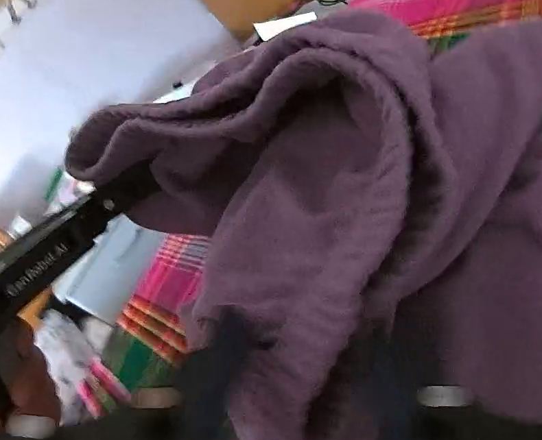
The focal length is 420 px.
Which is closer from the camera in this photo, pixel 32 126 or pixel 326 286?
pixel 326 286

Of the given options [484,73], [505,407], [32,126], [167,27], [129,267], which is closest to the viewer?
[505,407]

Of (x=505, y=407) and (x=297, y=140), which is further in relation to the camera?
(x=297, y=140)

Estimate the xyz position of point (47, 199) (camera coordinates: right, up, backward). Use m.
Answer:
(-0.731, 0.060, -1.246)

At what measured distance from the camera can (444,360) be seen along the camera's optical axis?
132 millimetres

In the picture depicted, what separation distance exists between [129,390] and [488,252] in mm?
251

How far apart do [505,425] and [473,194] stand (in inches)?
3.58

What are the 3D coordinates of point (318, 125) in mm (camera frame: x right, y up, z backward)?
(17, 33, -146)

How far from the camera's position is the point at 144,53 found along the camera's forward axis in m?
1.386

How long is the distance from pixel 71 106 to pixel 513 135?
142.3cm

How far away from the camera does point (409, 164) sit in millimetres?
117

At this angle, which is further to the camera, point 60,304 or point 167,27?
point 167,27

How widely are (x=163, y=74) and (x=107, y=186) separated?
137.8cm

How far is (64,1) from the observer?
1.183m

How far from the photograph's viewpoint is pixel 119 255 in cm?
98.9

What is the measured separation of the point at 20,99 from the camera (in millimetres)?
1178

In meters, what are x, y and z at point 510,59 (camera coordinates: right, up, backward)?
(0.093, 0.063, -0.139)

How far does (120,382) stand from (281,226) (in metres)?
0.226

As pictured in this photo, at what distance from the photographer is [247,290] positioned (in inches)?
5.29

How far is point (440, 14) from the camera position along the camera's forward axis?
28.0 centimetres

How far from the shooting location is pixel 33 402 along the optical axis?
0.589 feet

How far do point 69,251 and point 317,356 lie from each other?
0.365 ft

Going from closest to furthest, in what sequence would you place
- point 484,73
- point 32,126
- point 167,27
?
1. point 484,73
2. point 32,126
3. point 167,27
